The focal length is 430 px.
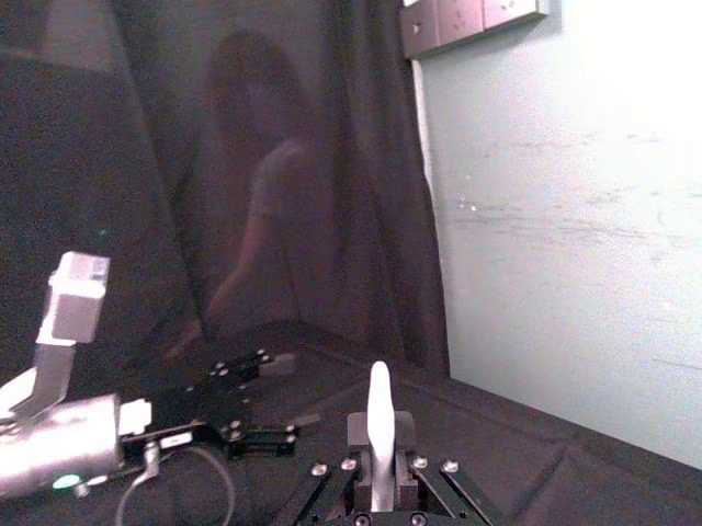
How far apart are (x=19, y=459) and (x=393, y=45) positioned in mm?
793

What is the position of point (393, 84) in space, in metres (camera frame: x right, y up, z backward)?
(0.080, 0.335, -0.805)

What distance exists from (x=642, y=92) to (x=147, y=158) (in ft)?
2.367

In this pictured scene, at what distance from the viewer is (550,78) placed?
0.656m

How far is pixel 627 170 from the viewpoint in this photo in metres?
0.610

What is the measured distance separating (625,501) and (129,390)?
25.60 inches

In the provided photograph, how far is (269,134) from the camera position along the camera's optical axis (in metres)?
0.767

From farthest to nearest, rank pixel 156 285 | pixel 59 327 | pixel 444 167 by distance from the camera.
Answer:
1. pixel 444 167
2. pixel 156 285
3. pixel 59 327

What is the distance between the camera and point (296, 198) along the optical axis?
811 millimetres

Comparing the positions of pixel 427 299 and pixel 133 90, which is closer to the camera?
pixel 133 90

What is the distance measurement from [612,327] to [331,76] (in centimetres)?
64.0

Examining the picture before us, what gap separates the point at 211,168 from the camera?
73.4cm

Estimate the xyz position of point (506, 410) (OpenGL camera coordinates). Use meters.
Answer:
(0.175, -0.165, -0.483)

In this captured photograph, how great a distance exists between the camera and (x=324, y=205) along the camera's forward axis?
83.0cm

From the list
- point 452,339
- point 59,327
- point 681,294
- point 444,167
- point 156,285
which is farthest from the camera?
point 452,339

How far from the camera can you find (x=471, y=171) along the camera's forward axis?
2.632 feet

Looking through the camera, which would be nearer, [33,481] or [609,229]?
[33,481]

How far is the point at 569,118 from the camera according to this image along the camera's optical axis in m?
0.651

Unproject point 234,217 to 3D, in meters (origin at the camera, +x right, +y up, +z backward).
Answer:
(-0.207, 0.082, -0.771)

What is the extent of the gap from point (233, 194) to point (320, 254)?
20.2cm

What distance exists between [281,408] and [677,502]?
1.339ft

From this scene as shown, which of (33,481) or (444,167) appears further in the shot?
(444,167)

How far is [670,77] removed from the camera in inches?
21.62
